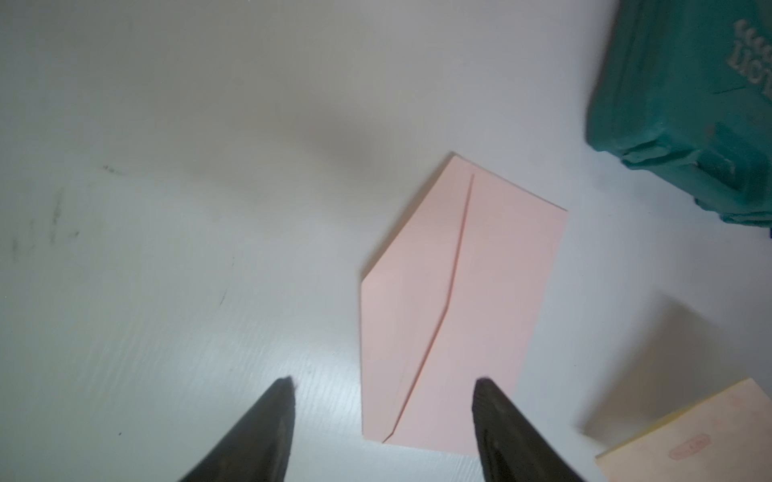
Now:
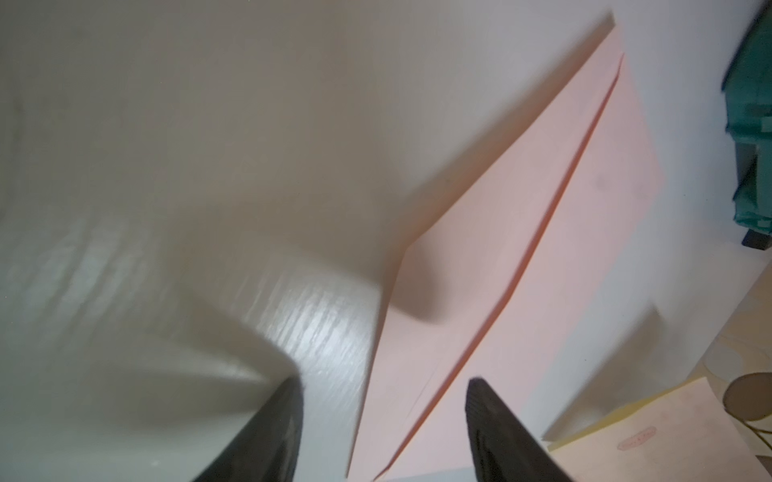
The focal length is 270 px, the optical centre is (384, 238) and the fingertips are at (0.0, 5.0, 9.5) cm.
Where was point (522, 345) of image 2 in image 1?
[483, 344]
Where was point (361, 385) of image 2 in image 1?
[357, 372]
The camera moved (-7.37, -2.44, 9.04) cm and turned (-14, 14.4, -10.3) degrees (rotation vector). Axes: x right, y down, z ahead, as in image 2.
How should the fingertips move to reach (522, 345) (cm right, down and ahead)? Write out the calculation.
Same point in image 1: (483, 344)
Lens distortion: small
Without the rotation = (483, 344) rotated by (14, -14.4, 10.3) degrees = (395, 278)
Shift in x = 395 - 522 = -127 px
Pixels from centre = 395 - 384 = 11 px
Depth = (focal length * move right - pixels from centre * move ahead) / shift = (270 * (-7.37) - 11 * 9.04) / (-127) = (-1989.9 - 99.44) / (-127) = -2089.34 / (-127) = 16.5 cm
Right of the camera: about 8.5 cm
Down from the camera: about 6.1 cm
Offset = (right, down, depth) - fingertips = (8.5, 6.1, 16.5) - (0.0, 5.0, 9.5) = (8.5, 1.1, 7.0) cm
Between the fingers? no
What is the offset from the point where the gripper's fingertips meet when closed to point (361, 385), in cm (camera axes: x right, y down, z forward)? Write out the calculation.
Same point in image 1: (357, 372)
Lens distortion: small
Without the rotation = (357, 372) rotated by (14, -14.4, 10.3) degrees = (273, 291)
Shift in y = 291 - 385 = -94 px
Pixels from centre = 291 - 238 = 53 px
Depth = (focal length * move down - pixels from centre * move ahead) / shift = (270 * (-2.44) - 53 * 9.04) / (-94) = (-658.8 - 479.12) / (-94) = -1137.92 / (-94) = 12.1 cm
Right of the camera: about -1.0 cm
Down from the camera: about 6.2 cm
Offset = (right, down, depth) - fingertips = (-1.0, 6.2, 12.1) - (0.0, 5.0, 9.5) = (-1.0, 1.2, 2.6) cm
Between the fingers? no
